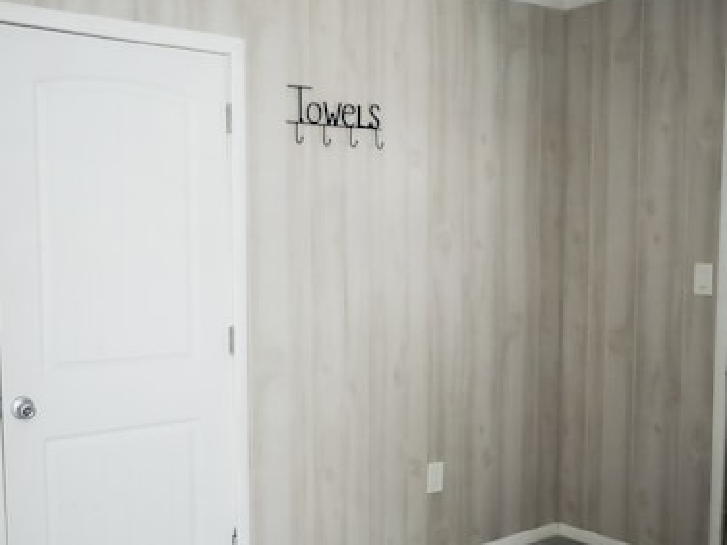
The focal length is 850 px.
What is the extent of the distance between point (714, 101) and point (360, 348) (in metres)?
1.77

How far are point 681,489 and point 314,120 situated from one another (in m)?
2.21

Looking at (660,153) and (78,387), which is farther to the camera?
(660,153)

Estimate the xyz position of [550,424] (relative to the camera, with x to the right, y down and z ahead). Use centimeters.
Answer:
(91, 74, 408)

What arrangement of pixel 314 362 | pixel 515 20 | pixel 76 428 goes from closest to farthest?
1. pixel 76 428
2. pixel 314 362
3. pixel 515 20

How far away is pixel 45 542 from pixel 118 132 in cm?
134

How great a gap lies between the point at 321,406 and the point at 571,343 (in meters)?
1.41

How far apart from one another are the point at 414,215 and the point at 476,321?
1.95 feet

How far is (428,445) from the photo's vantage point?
363cm

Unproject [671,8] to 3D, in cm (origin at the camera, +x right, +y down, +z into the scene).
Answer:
(130, -111, 362)

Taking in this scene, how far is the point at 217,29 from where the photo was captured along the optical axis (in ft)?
9.79

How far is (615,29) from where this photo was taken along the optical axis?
12.6ft

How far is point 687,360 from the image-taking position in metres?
3.59

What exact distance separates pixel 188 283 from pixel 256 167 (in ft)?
1.62

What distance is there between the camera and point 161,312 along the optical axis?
9.50 ft

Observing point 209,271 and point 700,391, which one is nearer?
point 209,271

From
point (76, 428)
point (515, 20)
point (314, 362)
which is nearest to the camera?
point (76, 428)

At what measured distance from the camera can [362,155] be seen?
11.1 ft

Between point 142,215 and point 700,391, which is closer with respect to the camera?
point 142,215

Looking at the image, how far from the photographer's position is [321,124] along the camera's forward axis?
3257 millimetres

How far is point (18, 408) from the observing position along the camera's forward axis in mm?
2619

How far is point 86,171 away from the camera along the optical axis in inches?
108

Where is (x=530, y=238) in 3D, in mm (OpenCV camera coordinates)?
(786, -157, 3984)
